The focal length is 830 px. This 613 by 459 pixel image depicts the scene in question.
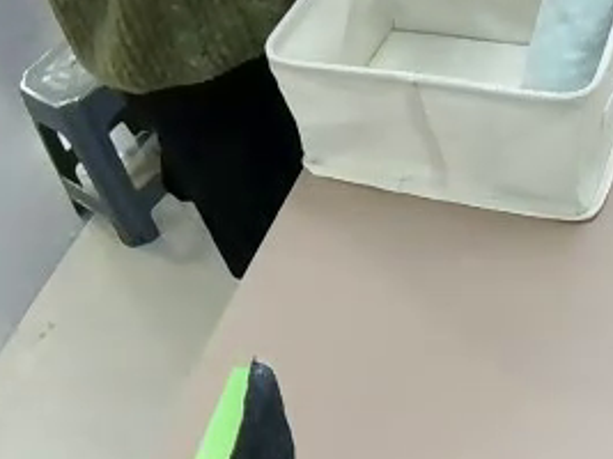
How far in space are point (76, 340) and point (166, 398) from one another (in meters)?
0.29

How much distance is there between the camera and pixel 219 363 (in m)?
0.67

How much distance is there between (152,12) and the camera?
2.446 feet

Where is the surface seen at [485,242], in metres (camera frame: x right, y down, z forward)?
(0.146, 0.012, 0.673)

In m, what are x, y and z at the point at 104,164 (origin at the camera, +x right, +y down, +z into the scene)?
(-0.441, -0.135, 1.777)

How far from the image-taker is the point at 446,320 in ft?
2.09

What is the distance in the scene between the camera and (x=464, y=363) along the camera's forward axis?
0.61 metres

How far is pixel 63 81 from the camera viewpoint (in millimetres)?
1738

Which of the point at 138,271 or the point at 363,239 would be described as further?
the point at 138,271

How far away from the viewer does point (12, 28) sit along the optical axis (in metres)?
2.87

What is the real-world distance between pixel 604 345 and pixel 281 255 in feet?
0.93

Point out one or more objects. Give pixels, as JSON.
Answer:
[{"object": "bins", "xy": [448, 63]}]

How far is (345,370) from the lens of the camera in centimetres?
63.4

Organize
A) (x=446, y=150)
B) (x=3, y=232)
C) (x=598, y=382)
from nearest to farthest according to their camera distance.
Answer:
(x=598, y=382) → (x=446, y=150) → (x=3, y=232)

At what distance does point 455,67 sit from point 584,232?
0.789 ft

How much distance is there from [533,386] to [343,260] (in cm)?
19.8

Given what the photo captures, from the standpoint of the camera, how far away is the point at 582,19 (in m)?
0.62

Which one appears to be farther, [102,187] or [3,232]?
[3,232]
